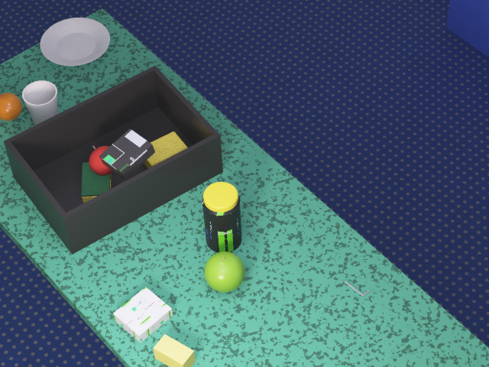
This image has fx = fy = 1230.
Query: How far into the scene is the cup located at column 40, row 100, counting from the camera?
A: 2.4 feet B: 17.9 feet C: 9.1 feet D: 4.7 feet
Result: C: 9.1 feet
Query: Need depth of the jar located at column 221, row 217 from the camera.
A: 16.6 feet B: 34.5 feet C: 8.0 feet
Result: C: 8.0 feet
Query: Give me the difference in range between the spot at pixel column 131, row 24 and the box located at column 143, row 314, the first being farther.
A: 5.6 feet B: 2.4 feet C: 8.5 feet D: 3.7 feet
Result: A: 5.6 feet
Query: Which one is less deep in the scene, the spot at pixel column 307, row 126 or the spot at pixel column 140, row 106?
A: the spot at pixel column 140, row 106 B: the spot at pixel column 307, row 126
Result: A: the spot at pixel column 140, row 106
